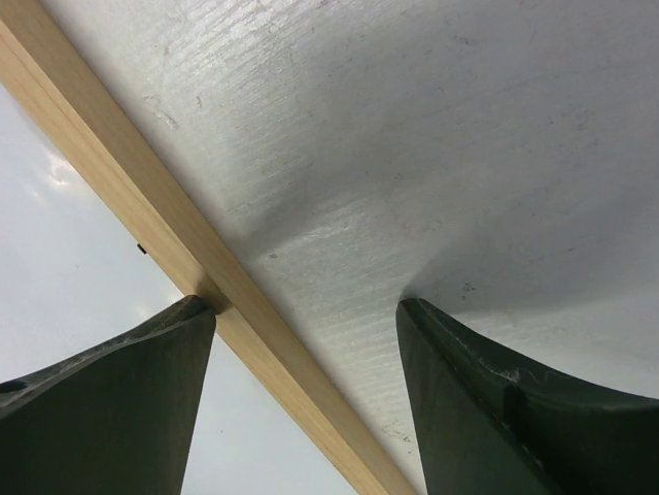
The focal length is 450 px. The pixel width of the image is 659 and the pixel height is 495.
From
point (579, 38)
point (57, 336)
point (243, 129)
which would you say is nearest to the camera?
point (579, 38)

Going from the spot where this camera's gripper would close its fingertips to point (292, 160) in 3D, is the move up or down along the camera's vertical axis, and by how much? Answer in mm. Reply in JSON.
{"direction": "up", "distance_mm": 43}

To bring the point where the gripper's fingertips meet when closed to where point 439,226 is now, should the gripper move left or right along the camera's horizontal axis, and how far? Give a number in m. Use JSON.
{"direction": "right", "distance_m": 0.040}

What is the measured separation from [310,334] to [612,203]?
10.5cm

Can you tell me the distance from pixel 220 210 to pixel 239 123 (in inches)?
1.23

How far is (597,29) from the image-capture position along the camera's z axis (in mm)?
94

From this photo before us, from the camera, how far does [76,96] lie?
0.381 ft

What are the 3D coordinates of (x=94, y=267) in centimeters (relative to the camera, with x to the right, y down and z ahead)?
(-9.2, 0.8, 17.1)

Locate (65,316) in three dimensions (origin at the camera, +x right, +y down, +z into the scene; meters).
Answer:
(-0.119, 0.031, 0.195)

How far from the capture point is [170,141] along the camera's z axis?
0.130 metres

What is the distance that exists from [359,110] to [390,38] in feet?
0.061

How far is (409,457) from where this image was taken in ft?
0.667

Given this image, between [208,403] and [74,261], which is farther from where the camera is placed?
[208,403]

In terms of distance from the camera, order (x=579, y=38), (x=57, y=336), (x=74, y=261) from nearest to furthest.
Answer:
(x=579, y=38), (x=74, y=261), (x=57, y=336)

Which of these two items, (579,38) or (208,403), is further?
(208,403)

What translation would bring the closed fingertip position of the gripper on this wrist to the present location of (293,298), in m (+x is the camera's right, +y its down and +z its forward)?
(-0.004, 0.000, 0.010)

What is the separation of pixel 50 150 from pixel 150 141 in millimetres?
37

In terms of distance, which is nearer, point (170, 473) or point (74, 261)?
point (170, 473)

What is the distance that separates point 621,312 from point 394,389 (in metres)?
0.083

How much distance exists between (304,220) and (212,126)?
3.8 cm

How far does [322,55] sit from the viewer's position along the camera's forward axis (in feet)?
0.354

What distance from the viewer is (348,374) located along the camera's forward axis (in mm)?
178

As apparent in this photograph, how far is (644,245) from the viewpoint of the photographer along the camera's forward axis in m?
0.120

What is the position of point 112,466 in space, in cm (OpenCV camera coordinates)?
(-3.8, 3.8, 7.6)

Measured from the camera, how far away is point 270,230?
14.3cm

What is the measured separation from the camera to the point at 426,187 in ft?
0.404

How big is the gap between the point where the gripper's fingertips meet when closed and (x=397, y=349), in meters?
0.041
